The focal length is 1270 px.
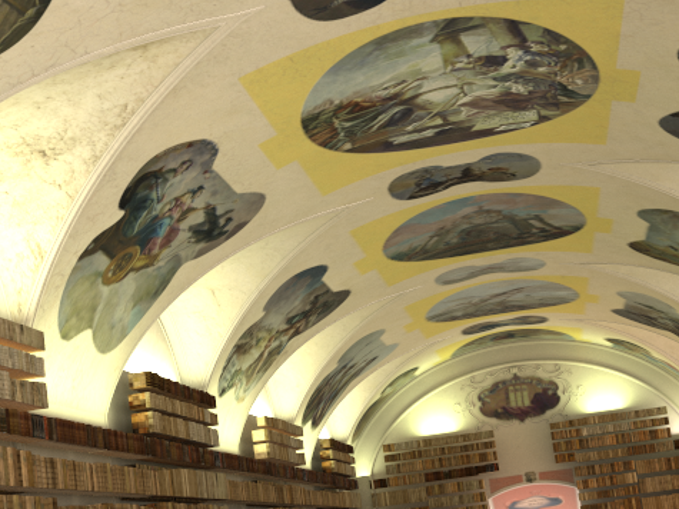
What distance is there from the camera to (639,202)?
857 inches

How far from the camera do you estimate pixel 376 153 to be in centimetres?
1856

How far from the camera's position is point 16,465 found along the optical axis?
43.9 feet

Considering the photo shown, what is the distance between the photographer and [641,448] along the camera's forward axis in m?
37.4

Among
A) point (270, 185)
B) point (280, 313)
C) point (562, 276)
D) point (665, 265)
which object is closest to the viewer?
point (270, 185)

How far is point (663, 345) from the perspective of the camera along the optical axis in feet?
118

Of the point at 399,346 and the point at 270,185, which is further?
the point at 399,346

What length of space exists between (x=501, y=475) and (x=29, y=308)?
25983mm

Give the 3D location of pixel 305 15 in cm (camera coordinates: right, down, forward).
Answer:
(-37, -250, 1352)

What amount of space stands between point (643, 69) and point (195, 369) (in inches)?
403

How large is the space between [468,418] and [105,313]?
77.9 feet

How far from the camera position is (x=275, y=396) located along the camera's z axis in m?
30.2

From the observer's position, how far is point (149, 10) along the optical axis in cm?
1214

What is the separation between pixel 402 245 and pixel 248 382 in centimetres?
414

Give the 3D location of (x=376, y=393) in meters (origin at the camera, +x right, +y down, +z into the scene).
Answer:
(1.10, 4.15, 37.63)

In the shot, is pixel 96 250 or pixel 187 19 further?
pixel 96 250

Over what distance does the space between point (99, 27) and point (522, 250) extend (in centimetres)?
1597

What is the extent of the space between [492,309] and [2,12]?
23.8m

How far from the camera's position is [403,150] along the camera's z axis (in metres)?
18.8

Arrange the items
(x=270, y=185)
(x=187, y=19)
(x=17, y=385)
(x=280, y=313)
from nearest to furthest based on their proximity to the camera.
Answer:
1. (x=187, y=19)
2. (x=17, y=385)
3. (x=270, y=185)
4. (x=280, y=313)

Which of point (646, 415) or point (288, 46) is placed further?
point (646, 415)

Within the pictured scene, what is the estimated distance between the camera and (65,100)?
1345cm

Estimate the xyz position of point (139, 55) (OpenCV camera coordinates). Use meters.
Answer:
(-2.05, -2.03, 13.07)
